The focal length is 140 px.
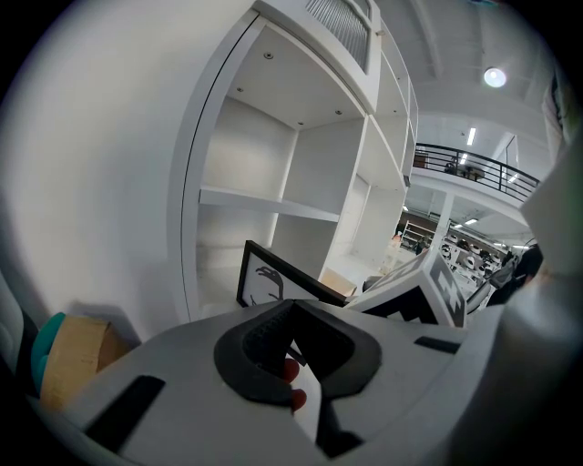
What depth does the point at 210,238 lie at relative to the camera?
0.36m

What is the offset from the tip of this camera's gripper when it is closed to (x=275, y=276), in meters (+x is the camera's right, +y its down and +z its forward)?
(-0.037, 0.018, 0.106)

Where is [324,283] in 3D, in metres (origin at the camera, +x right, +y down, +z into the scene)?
(0.092, 0.151, 0.385)

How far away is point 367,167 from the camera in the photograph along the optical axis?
0.55m

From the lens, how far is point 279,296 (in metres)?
0.21

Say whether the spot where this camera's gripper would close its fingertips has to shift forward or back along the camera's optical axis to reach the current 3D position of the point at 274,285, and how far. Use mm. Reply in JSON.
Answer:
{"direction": "forward", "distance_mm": 108}

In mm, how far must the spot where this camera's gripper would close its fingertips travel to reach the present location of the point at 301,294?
85

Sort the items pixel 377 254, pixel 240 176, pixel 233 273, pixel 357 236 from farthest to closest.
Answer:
pixel 357 236
pixel 377 254
pixel 233 273
pixel 240 176

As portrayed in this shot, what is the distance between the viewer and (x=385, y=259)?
728 mm

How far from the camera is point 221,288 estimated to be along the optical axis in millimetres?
315

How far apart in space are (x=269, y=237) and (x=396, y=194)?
2.709 ft

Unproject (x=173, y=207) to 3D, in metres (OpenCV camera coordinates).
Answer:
(-0.113, -0.024, 0.104)

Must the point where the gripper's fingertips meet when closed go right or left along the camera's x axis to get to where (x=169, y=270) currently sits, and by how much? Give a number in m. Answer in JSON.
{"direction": "left", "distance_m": 0.143}

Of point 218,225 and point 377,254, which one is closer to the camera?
point 218,225

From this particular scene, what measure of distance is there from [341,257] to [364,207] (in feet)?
1.29

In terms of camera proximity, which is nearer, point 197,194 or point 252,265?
point 197,194

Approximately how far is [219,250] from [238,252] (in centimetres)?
5.8

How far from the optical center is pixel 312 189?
0.34 m

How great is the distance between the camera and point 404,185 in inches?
24.32

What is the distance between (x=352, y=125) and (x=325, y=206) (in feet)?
0.67

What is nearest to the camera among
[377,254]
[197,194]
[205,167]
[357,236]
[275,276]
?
[197,194]

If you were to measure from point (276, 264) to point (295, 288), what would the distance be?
0.05 m

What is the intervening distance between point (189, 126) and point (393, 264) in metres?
0.96

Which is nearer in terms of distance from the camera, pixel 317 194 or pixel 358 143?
pixel 358 143

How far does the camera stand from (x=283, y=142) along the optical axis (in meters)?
0.39

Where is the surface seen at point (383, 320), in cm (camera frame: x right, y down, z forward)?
(5.2, 5.2, 6.4)

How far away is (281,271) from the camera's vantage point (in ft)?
0.68
